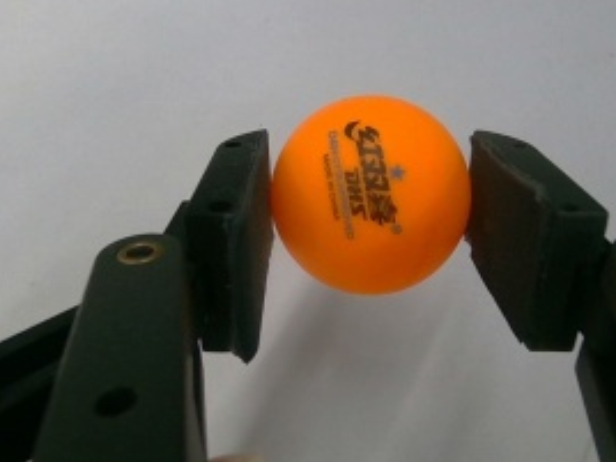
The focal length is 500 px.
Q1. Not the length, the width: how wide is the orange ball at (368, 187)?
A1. Just about 1.5 in.

